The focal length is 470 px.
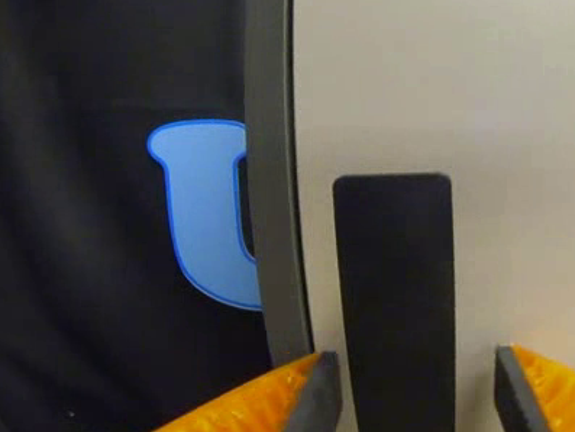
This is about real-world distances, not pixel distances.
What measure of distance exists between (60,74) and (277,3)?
640mm

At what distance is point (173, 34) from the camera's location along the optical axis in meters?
0.621

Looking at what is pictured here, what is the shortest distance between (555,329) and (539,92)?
0.092 m

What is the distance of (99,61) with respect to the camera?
2.108 feet

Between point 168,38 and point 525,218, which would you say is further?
point 168,38

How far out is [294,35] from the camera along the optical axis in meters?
0.147

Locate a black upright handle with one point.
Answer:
(396, 308)

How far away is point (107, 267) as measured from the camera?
2.119ft

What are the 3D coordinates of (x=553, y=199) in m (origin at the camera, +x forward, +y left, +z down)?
(0.132, -0.082, -0.004)

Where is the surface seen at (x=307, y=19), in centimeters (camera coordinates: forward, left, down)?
(14.5, -0.4, -7.3)

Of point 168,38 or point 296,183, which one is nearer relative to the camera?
point 296,183

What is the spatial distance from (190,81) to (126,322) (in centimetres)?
39.0

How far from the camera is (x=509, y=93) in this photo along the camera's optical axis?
0.426 feet

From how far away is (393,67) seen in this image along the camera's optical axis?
139 mm

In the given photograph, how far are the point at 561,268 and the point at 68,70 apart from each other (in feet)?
2.379

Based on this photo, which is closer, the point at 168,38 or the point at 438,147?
the point at 438,147

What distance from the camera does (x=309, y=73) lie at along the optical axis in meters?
0.147

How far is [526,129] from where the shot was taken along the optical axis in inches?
5.13
